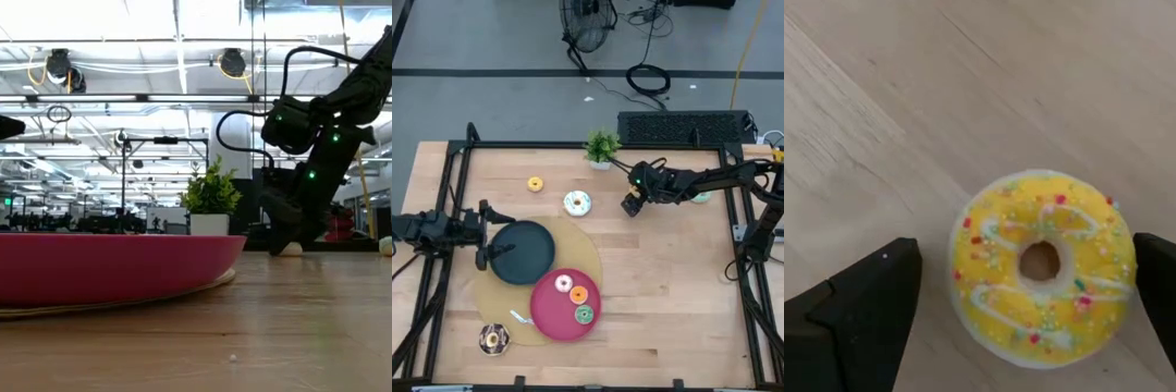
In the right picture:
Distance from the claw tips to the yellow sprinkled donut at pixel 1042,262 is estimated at 0.6 in.
